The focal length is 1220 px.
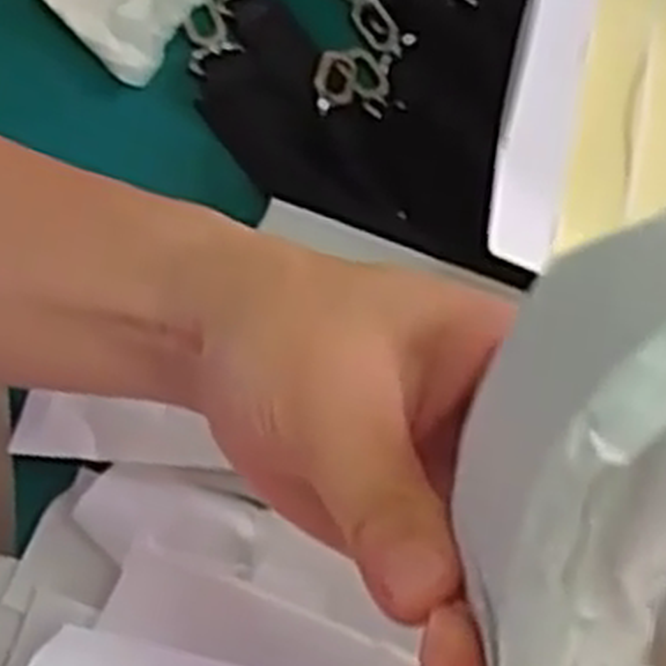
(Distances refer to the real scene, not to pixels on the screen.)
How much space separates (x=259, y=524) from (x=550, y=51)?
20.6 cm

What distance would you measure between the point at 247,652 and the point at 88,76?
0.879ft

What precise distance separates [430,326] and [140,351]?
0.089 metres

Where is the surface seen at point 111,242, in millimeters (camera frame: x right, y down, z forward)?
(-59, -24, 318)

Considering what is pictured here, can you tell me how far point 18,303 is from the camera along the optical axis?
326mm

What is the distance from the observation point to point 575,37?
461 mm

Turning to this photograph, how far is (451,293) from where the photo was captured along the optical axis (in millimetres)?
267

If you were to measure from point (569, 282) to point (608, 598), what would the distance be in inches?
2.43

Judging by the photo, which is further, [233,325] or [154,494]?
[154,494]

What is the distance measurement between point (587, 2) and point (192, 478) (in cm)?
23.5

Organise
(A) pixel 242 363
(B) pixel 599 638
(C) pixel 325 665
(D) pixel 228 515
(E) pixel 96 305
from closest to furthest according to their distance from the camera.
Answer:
(B) pixel 599 638 → (A) pixel 242 363 → (E) pixel 96 305 → (C) pixel 325 665 → (D) pixel 228 515

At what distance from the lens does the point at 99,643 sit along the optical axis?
36.4 centimetres

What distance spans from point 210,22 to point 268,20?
2.5 centimetres

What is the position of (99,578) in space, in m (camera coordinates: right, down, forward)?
(-0.078, 0.081, 0.407)

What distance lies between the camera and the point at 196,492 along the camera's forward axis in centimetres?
40.3

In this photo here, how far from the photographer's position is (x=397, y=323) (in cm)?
26.1

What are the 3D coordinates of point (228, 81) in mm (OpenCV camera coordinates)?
(-44, -106, 507)

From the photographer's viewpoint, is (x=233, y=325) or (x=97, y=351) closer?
(x=233, y=325)

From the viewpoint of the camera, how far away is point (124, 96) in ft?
1.673

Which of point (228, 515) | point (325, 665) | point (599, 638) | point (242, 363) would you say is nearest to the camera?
point (599, 638)

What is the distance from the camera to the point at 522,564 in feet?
0.625

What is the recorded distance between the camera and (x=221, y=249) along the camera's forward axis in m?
0.302

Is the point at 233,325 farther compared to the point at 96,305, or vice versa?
the point at 96,305
